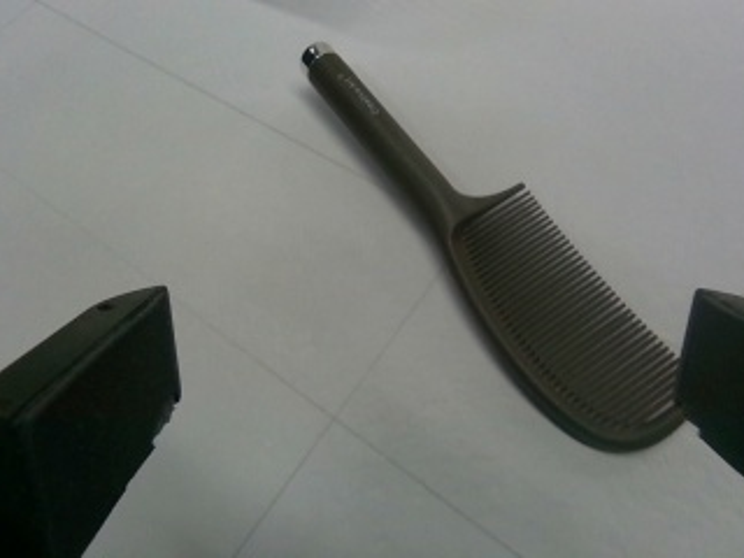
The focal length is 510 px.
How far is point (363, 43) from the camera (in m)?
0.265
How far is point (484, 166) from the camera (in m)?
0.226
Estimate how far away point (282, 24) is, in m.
0.277
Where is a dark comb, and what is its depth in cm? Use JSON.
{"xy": [596, 366], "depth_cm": 18.4}
